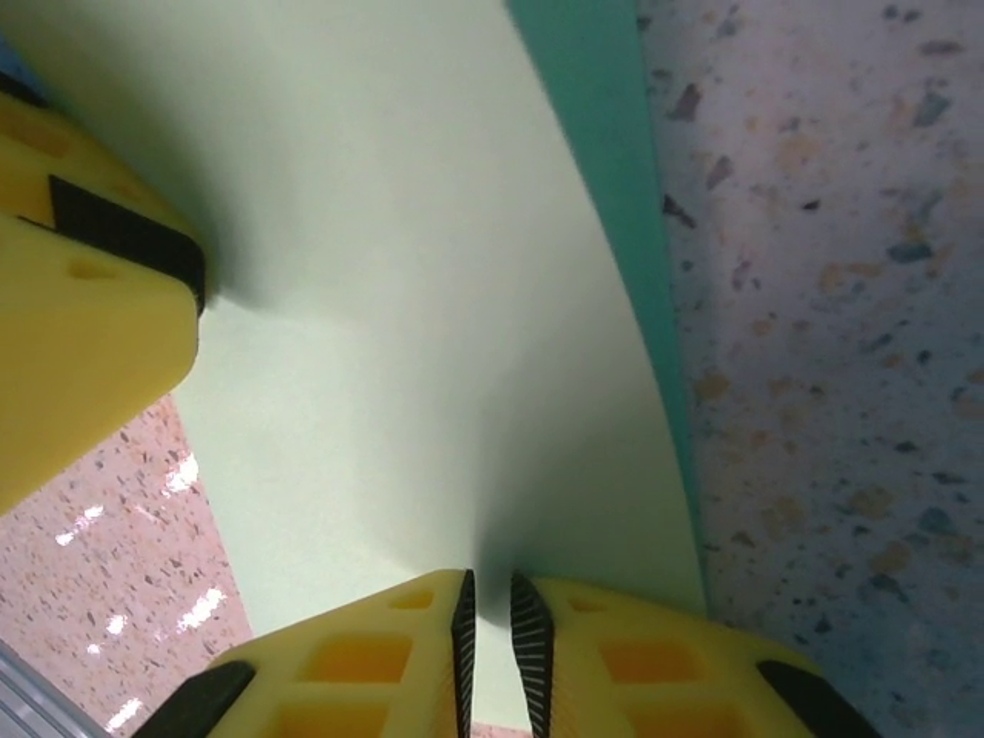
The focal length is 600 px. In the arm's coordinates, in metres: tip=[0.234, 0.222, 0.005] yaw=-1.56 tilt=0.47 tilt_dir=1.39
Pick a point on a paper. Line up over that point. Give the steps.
Paper: at (418, 392)
Where the gripper would land: (503, 598)
Gap right in the image ≈ -0.012 m
Gap up in the image ≈ 0.033 m
Image right, in the arm's axes = (cos(yaw), sin(yaw)) = (cos(-1.56), sin(-1.56)) = (0.011, -1.000)
Image up, in the arm's axes = (-sin(yaw), cos(yaw)) = (1.000, 0.011)
Move = gap right × image right + gap up × image up = -0.012 × (0.011, -1.000) + 0.033 × (1.000, 0.011) = (0.033, 0.012) m
Goal = tip + move = (0.234, 0.222) + (0.033, 0.012) = (0.267, 0.234) m
Distance to move = √(0.033² + 0.012²) = 0.035 m
Lined up already (within 0.02 m)? 0.035 ≥ 0.02, so no
